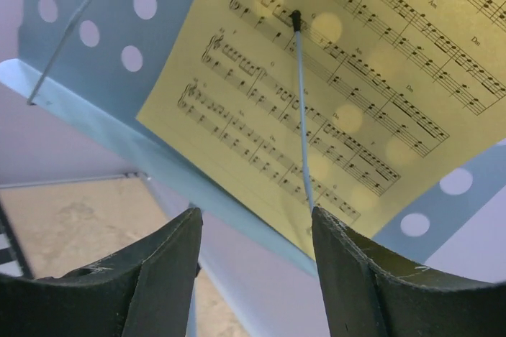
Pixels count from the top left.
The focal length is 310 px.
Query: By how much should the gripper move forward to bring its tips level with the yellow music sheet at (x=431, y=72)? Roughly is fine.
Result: 10 cm
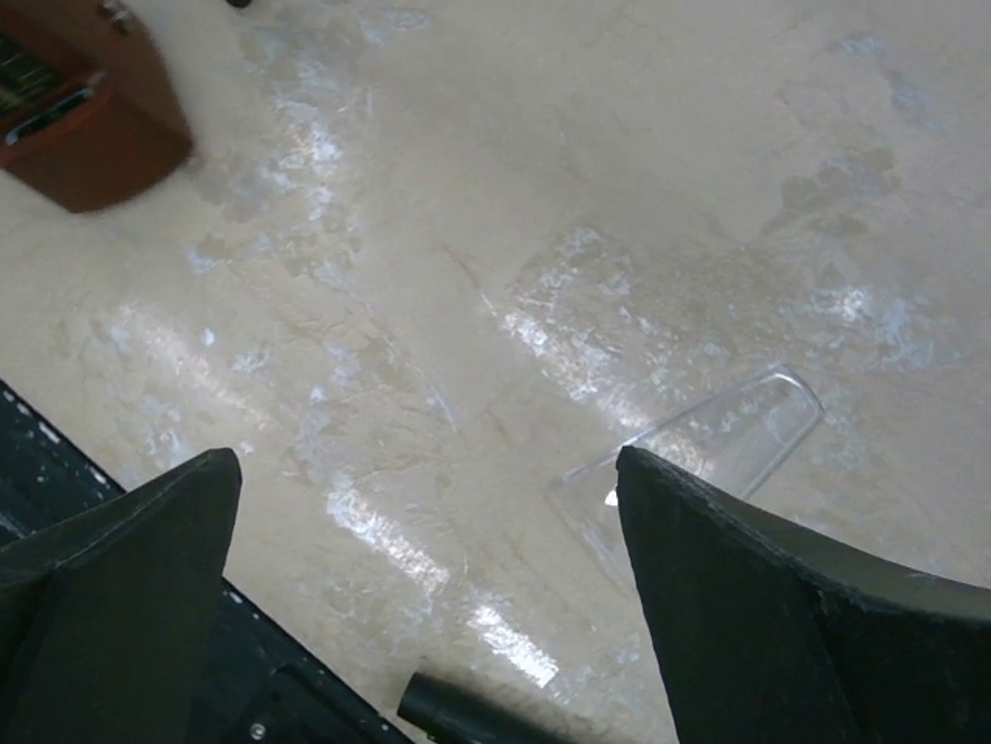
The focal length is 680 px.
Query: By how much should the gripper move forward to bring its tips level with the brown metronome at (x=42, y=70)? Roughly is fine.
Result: 25 cm
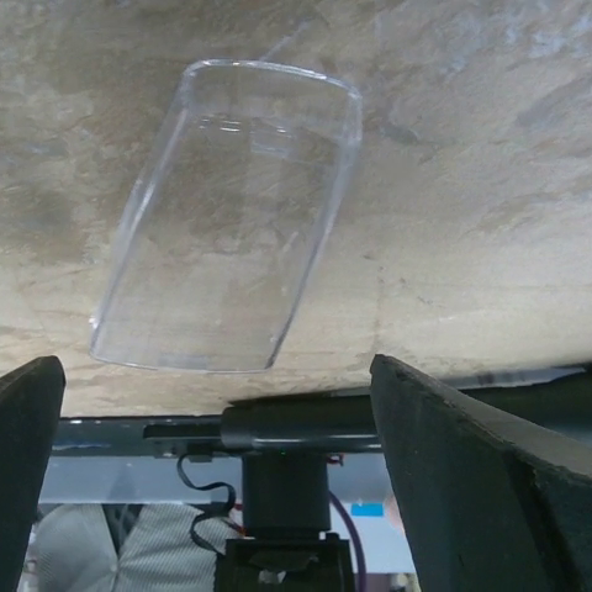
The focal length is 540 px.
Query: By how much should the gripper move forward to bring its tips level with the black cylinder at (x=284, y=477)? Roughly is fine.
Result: 8 cm
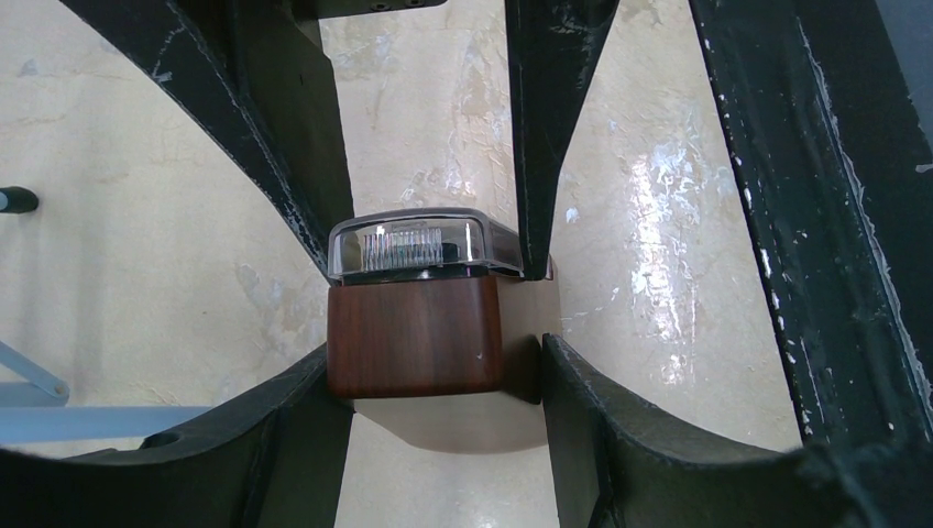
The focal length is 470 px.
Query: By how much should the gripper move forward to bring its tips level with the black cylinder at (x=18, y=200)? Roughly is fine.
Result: 18 cm
